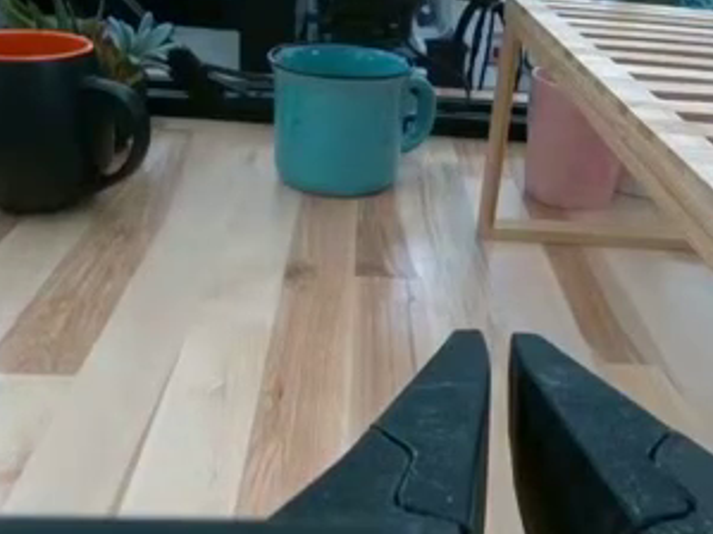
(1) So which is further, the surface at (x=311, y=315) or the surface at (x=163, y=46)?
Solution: surface at (x=163, y=46)
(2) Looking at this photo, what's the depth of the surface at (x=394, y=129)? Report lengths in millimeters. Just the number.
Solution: 610
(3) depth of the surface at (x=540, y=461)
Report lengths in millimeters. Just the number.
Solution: 81
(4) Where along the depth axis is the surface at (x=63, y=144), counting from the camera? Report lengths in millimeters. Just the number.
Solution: 518
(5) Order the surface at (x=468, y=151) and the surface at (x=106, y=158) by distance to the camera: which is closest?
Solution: surface at (x=106, y=158)
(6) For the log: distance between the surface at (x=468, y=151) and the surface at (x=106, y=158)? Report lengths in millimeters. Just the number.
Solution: 326
